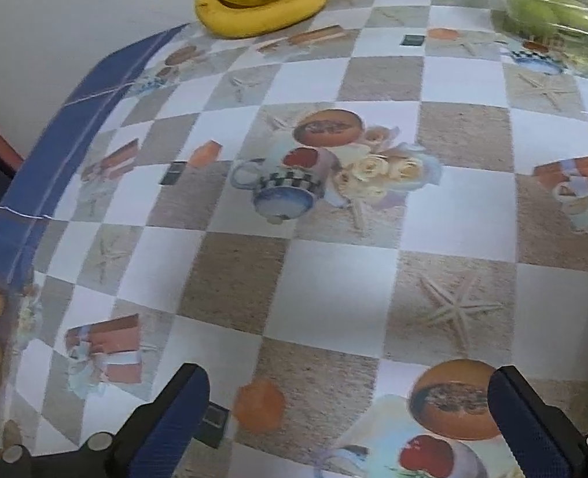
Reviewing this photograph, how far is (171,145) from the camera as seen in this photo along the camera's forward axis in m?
0.31

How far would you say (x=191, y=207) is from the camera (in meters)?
0.26

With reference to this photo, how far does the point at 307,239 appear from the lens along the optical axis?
0.21m

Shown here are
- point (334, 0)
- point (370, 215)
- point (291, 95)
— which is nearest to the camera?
point (370, 215)

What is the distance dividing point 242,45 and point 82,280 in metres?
0.30

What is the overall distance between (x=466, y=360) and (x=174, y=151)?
0.28 metres

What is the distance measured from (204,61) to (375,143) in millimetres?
272

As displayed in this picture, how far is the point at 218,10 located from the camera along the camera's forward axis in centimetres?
37.2

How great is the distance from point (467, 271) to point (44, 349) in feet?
1.13

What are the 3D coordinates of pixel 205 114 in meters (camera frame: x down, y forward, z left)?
(-0.118, 0.319, 0.087)

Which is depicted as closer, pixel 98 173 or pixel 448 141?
pixel 448 141

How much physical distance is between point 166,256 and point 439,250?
7.29 inches

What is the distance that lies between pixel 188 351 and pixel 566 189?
25.5 cm

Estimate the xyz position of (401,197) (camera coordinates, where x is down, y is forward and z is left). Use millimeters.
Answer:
(-26, 207, -64)

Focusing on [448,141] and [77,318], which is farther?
[77,318]

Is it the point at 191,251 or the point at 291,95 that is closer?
the point at 191,251

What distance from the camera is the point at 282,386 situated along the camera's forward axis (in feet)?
0.58

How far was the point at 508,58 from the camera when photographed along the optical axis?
0.772 ft

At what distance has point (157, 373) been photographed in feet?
0.67

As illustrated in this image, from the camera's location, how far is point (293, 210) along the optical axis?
9.00 inches

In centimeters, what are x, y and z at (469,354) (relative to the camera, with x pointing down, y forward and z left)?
(5.6, 15.2, -8.5)

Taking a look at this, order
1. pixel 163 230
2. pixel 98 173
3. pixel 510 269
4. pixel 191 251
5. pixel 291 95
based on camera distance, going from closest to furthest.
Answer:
1. pixel 510 269
2. pixel 191 251
3. pixel 163 230
4. pixel 291 95
5. pixel 98 173

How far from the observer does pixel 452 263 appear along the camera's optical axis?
0.18m
